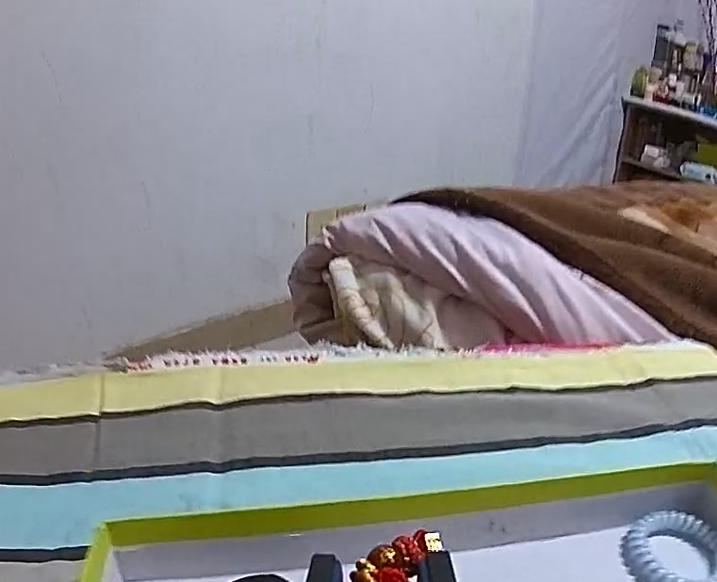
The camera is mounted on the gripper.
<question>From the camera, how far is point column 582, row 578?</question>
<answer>207 millimeters</answer>
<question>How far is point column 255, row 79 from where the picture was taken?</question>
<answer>1208 millimeters</answer>
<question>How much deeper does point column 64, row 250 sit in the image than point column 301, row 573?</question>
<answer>863 millimeters</answer>
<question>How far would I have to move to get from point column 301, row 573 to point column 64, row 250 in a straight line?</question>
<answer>1054 millimeters</answer>
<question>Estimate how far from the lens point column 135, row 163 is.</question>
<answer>1108 millimeters</answer>
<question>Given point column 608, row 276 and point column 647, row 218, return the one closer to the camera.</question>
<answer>Point column 608, row 276</answer>
